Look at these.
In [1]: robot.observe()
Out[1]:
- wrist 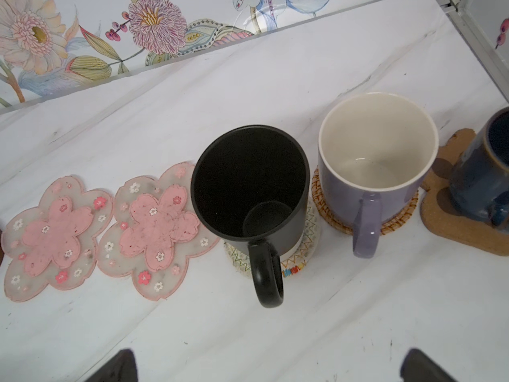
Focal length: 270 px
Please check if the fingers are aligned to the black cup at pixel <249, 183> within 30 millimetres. Yes
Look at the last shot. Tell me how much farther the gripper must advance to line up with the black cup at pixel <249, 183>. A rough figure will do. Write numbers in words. One hundred eighty millimetres
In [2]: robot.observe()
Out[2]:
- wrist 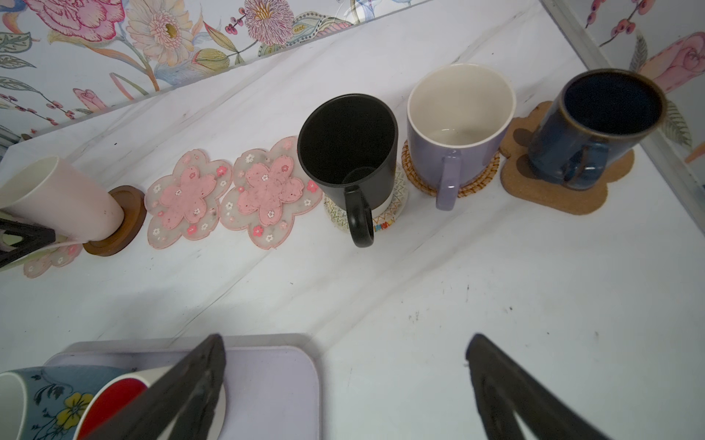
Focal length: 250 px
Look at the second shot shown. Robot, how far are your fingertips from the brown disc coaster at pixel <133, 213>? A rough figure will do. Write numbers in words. Four hundred thirty-four millimetres
